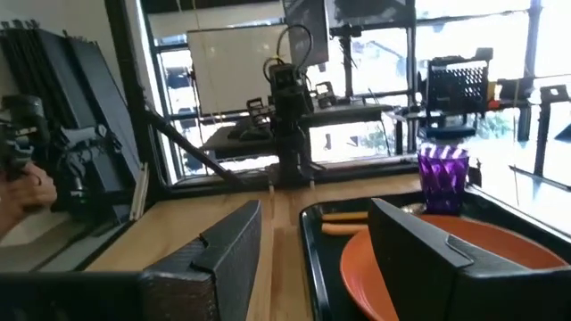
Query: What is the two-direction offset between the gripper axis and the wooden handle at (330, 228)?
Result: 58 millimetres to the right and 235 millimetres down
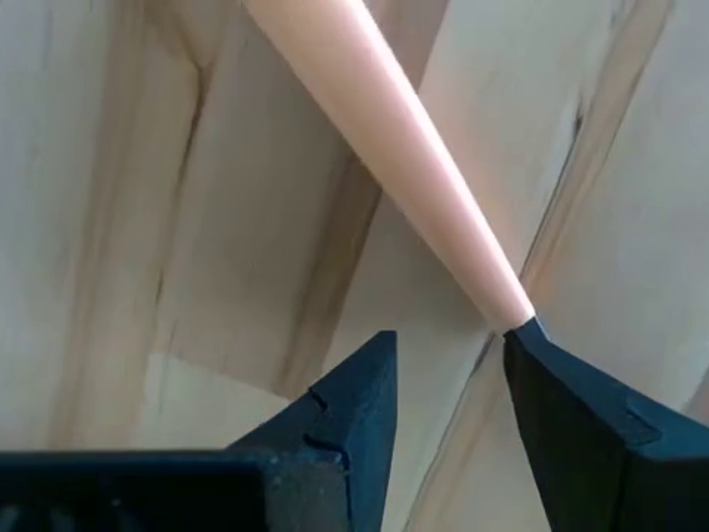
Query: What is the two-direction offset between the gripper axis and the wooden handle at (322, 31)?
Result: 26 millimetres to the left and 64 millimetres up
